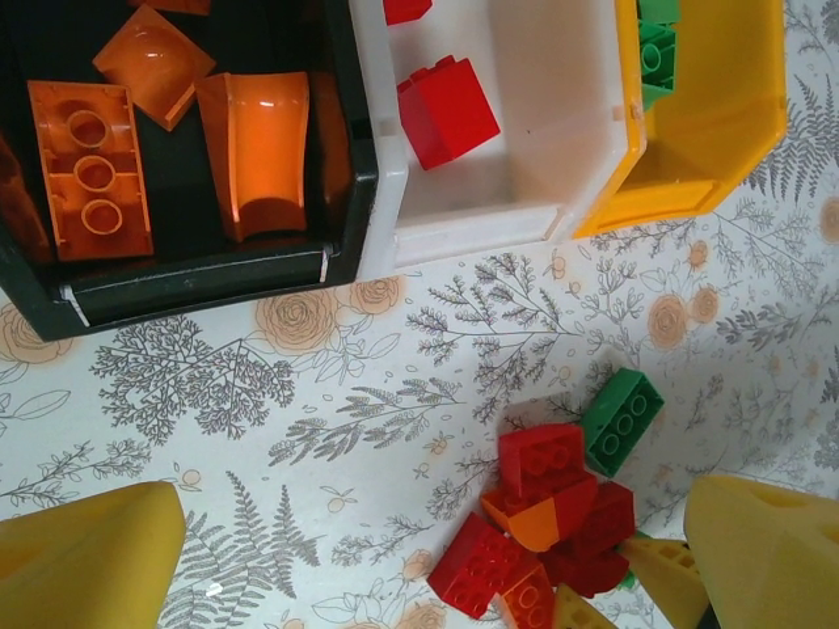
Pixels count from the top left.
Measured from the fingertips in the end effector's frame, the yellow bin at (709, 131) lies 16.9 centimeters to the right, 3.8 centimeters up and 25.4 centimeters forward.
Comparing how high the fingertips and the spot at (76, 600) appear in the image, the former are higher.
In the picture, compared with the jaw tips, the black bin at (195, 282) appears higher.
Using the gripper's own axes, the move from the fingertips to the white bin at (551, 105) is 6.1 centimeters to the right, 5.5 centimeters up and 20.4 centimeters forward.
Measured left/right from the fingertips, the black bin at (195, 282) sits 8.9 centimeters to the left.
